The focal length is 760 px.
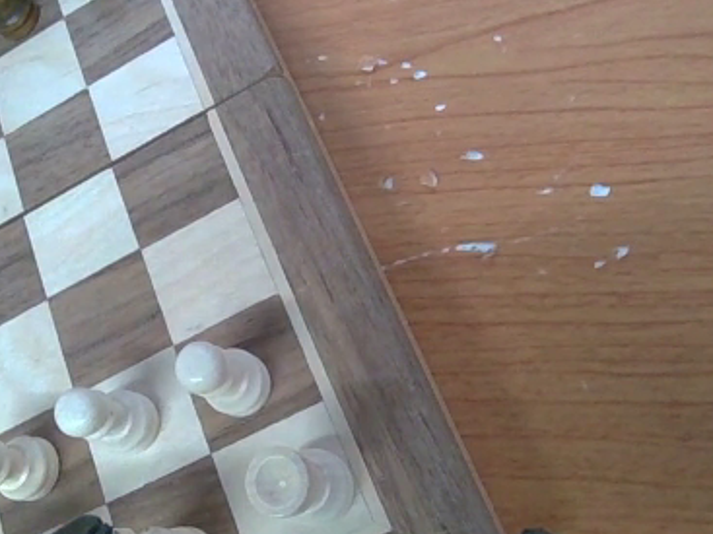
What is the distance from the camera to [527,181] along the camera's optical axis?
20.9 cm

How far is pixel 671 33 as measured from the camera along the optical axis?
0.212 metres

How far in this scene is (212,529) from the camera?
17.5cm

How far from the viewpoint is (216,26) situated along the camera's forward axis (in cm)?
21.9

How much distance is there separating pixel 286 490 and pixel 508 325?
8.1 centimetres

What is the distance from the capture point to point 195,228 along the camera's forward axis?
200 millimetres

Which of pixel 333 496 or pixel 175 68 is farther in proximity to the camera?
pixel 175 68

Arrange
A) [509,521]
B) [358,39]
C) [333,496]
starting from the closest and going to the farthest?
[333,496] < [509,521] < [358,39]

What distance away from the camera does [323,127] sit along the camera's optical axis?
0.230 meters

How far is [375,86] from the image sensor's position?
22.9 centimetres

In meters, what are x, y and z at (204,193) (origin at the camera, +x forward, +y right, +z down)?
(0.203, -0.041, -0.020)

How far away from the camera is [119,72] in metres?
0.223

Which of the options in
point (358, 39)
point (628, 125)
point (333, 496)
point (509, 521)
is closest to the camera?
point (333, 496)

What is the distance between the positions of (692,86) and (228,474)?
0.155 metres

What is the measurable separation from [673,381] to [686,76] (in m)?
0.081

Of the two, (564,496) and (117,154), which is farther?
(117,154)

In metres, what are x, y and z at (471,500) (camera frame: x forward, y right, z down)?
(0.163, 0.024, 0.050)

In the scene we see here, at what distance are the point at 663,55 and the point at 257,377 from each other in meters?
0.138

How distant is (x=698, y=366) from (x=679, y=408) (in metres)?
0.011

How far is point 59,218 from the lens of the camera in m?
0.212

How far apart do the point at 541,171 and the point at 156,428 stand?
0.396ft

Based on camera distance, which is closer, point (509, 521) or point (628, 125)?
point (509, 521)

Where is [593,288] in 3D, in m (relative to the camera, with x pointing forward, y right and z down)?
(0.196, 0.059, 0.006)
